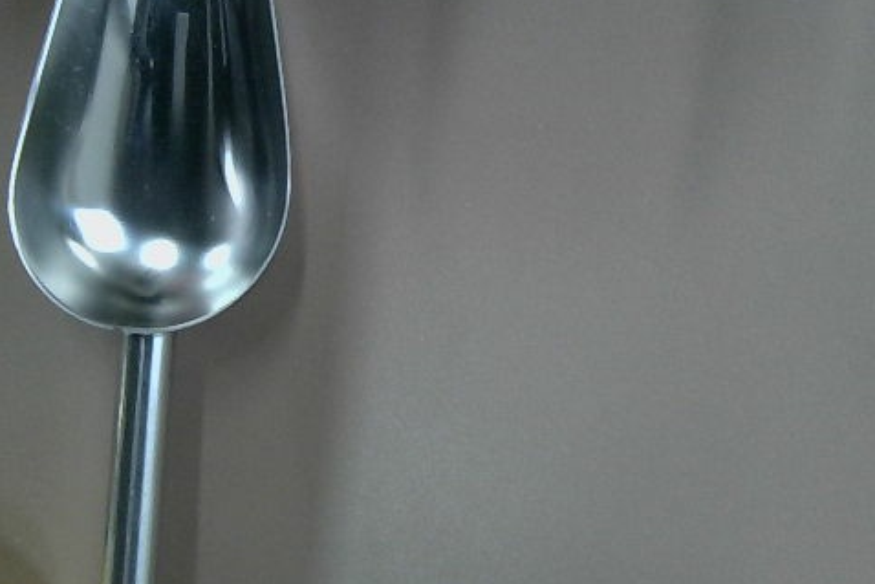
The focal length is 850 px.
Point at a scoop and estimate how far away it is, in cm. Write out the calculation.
Position in the image: (151, 163)
Endpoints: (11, 233), (255, 282)
Size in pixels = √((255 − 11)² + (282 − 233)²) = 249 px
Real size ≈ 8.5 cm
Distance = focal length × real size ÷ size in pixels = 850 × 8.5 ÷ 249 = 29.0 cm
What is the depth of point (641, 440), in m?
0.336
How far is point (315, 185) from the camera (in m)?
0.327
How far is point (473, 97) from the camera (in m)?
0.319
